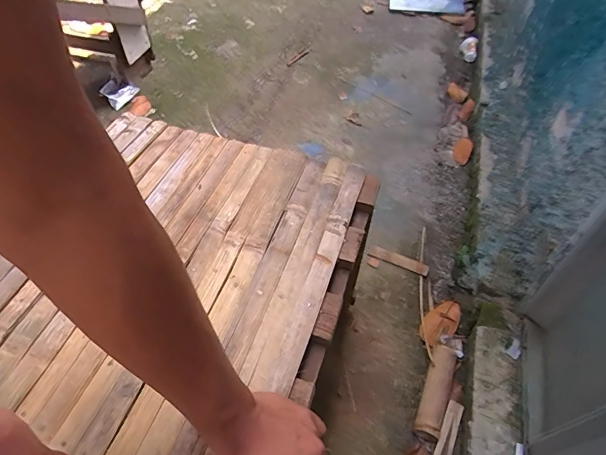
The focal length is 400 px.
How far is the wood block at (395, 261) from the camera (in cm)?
102.7
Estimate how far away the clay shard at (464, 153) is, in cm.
129.5
